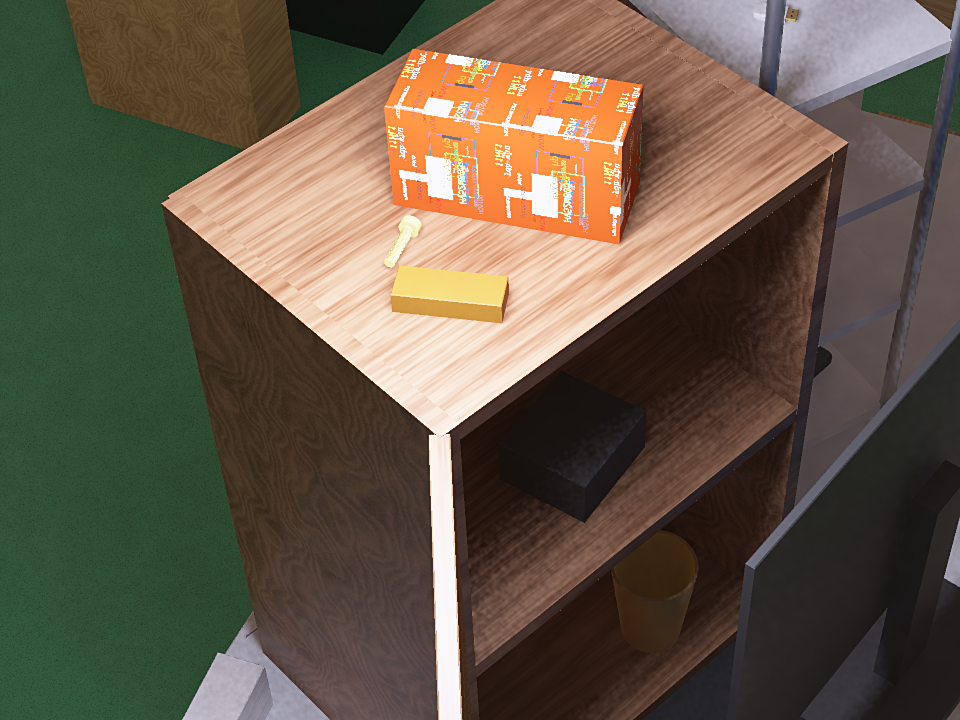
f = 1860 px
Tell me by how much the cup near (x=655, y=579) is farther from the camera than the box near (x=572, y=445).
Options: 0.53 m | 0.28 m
0.28 m
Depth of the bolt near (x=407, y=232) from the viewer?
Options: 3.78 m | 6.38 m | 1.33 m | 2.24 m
1.33 m
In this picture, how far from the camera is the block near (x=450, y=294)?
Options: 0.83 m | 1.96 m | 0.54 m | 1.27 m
1.27 m
